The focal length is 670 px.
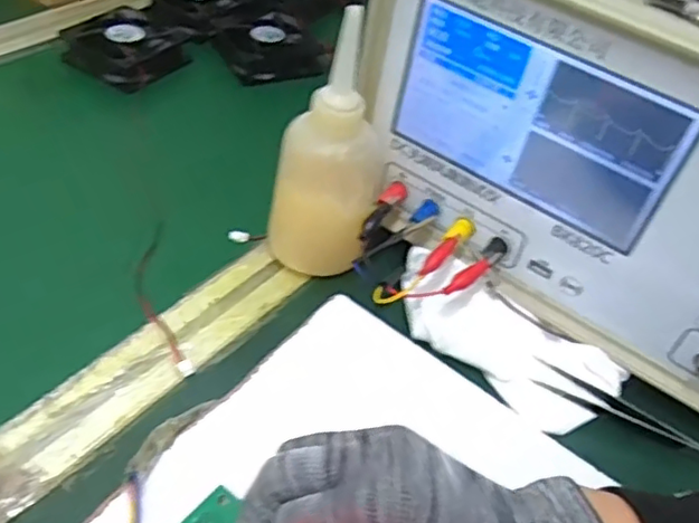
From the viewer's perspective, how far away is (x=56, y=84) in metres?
0.56

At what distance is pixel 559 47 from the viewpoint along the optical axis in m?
0.33

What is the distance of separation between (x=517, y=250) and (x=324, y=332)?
12.9cm

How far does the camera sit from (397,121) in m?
0.42

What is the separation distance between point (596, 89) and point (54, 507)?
1.076ft

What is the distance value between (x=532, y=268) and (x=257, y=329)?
0.17 metres

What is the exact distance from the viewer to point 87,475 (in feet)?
1.06

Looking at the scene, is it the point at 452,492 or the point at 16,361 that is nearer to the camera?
the point at 452,492

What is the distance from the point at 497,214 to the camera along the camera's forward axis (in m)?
0.41

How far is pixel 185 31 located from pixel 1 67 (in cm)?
15.6

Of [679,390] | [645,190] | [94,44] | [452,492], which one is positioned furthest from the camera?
[94,44]

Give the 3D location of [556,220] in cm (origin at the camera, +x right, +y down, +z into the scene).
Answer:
(11.8, -2.3, 38.6)

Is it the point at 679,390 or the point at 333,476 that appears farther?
the point at 679,390

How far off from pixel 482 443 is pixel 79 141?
40.3cm

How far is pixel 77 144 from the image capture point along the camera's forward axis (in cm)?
55.3

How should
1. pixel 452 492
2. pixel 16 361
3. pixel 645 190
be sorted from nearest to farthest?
1. pixel 452 492
2. pixel 645 190
3. pixel 16 361

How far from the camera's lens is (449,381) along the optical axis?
1.229 ft

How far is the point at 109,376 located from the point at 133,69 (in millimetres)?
294

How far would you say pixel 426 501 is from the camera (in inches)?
9.45

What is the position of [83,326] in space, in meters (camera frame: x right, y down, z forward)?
(-0.213, 0.052, 0.540)

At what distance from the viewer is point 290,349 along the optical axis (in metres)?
0.37

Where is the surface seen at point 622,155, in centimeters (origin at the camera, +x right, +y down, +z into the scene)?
(13.9, -5.4, 34.5)
